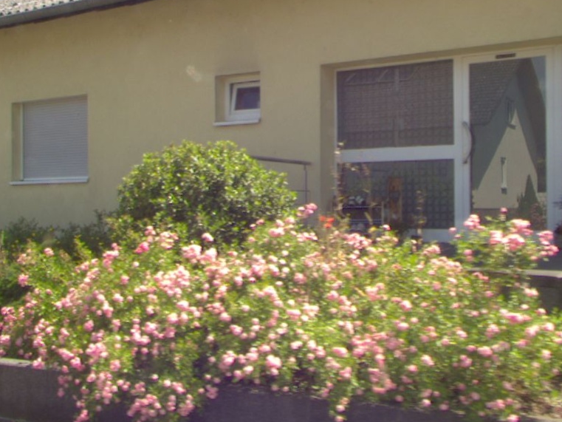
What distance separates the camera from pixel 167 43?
965 cm

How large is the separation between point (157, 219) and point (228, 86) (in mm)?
3866

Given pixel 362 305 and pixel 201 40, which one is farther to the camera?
pixel 201 40

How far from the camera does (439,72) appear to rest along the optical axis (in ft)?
27.0

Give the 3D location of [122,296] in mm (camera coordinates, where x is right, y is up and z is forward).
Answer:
(-1064, -549, 4849)

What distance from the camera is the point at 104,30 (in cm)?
1022

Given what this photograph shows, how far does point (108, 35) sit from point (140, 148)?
1660 mm

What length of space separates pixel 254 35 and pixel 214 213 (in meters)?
3.72

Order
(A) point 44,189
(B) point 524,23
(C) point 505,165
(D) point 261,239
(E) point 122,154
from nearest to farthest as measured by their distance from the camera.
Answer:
(D) point 261,239, (B) point 524,23, (C) point 505,165, (E) point 122,154, (A) point 44,189

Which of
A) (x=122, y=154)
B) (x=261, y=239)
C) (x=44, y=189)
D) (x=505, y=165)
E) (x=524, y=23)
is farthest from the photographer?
(x=44, y=189)

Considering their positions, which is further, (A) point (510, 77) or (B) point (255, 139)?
(B) point (255, 139)

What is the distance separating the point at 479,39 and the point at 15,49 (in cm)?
727

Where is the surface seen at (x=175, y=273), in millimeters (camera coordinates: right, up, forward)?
(-700, -400, 4802)

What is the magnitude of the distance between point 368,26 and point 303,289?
14.3 ft

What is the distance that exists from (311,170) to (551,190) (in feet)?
8.70

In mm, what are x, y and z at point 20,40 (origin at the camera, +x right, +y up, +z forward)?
(-4050, 2545, 11159)

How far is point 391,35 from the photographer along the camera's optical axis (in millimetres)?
8032

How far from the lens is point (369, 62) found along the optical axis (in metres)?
8.26

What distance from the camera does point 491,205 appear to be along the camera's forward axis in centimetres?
786

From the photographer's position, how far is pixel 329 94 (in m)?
8.62

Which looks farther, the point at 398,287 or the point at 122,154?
the point at 122,154

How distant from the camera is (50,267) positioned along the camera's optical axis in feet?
19.0

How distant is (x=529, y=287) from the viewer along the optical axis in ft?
15.6
